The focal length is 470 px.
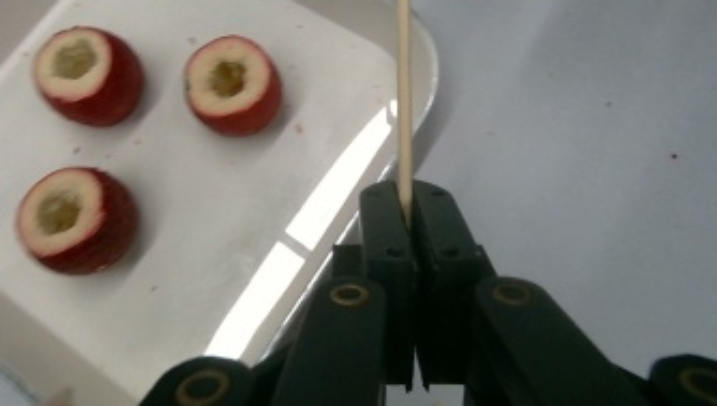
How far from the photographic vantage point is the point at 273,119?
6.03 inches

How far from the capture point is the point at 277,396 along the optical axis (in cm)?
5.2

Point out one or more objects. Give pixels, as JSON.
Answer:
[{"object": "skewer", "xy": [404, 65]}]

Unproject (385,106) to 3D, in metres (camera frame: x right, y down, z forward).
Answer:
(0.009, -0.032, 0.153)

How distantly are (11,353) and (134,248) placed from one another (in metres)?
0.042

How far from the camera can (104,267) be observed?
13.5 cm

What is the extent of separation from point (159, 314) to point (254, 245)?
0.035 metres

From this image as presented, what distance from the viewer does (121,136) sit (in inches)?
6.09

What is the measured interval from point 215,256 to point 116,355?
0.133 ft

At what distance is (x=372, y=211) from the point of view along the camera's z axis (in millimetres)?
91

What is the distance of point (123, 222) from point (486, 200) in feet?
0.357

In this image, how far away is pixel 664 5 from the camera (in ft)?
0.520

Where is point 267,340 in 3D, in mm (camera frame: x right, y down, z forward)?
(-27, 40, 137)

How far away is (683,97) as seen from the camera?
150mm

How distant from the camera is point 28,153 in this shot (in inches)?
6.11
